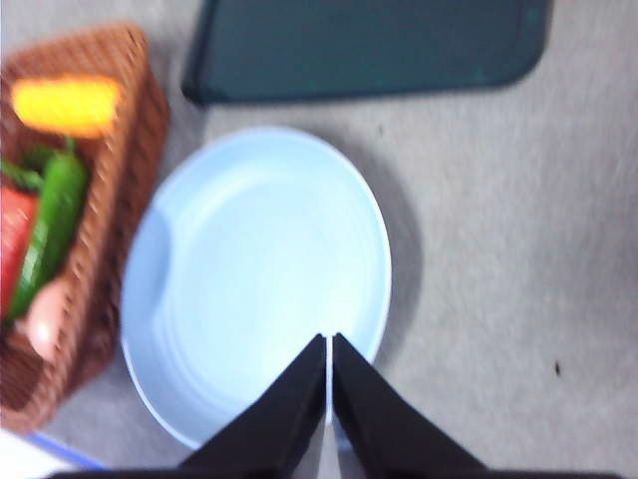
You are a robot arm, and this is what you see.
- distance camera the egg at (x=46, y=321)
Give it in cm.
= 30.9
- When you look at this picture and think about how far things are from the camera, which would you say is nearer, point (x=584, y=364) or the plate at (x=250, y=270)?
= point (x=584, y=364)
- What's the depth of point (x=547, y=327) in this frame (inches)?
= 8.6
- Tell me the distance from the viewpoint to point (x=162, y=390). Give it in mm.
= 295
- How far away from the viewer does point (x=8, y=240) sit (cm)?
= 37.4
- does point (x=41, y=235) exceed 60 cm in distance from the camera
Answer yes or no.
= no
